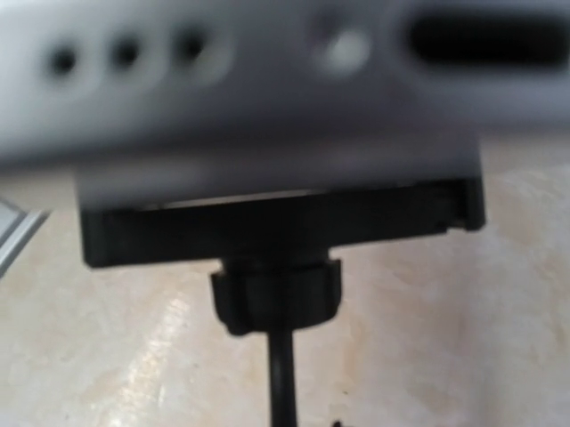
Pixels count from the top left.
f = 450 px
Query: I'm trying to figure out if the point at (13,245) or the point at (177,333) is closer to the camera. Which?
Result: the point at (177,333)
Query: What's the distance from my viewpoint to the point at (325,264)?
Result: around 9.5 cm
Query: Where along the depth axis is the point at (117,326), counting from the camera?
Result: around 25.8 cm
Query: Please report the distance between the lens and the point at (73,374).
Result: around 23.6 cm
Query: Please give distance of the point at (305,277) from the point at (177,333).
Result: around 18.6 cm
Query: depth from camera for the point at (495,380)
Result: around 23.2 cm
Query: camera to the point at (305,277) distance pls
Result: around 9.0 cm
